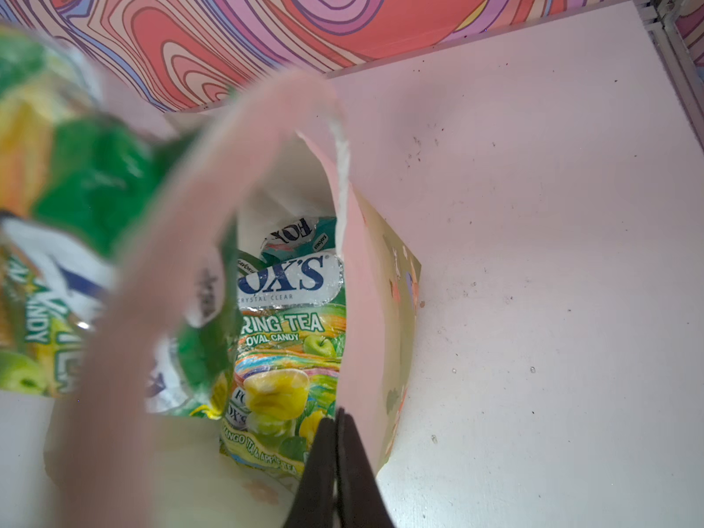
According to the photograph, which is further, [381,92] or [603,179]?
[381,92]

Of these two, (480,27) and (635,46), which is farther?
(480,27)

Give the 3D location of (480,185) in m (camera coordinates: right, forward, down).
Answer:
(0.166, 0.400, -0.097)

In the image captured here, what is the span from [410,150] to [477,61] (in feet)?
0.559

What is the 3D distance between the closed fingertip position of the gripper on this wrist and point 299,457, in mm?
101

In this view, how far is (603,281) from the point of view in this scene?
1.109 feet

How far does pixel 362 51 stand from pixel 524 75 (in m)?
0.257

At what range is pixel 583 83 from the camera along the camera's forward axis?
41.4 cm

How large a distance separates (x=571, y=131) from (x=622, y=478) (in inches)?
14.16

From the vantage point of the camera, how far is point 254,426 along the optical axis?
0.608ft

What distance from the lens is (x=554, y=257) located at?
35.5 centimetres

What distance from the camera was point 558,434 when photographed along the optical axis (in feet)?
1.005

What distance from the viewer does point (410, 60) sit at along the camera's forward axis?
488 mm

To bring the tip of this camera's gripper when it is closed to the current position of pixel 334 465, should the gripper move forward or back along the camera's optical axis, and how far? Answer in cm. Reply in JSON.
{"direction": "back", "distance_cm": 2.3}

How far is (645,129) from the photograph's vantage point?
37.9cm

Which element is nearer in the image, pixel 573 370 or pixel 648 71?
pixel 573 370

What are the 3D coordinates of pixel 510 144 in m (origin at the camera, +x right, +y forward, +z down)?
(0.209, 0.408, -0.148)

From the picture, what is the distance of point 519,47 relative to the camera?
45.1cm

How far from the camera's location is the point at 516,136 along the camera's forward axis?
0.410 metres

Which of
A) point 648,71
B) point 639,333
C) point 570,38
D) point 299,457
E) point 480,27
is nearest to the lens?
point 299,457

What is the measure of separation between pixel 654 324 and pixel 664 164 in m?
0.176

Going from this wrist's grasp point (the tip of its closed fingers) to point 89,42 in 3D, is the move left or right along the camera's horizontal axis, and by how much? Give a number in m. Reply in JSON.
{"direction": "left", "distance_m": 0.449}

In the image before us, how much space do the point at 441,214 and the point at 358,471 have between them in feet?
1.198

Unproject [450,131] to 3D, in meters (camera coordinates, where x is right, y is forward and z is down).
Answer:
(0.138, 0.433, -0.178)

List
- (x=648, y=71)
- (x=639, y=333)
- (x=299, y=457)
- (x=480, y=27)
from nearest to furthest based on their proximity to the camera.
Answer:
(x=299, y=457) → (x=639, y=333) → (x=648, y=71) → (x=480, y=27)

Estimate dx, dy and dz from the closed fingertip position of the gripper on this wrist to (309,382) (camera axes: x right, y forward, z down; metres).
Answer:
(-0.019, 0.082, 0.017)

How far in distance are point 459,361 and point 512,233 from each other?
0.522ft
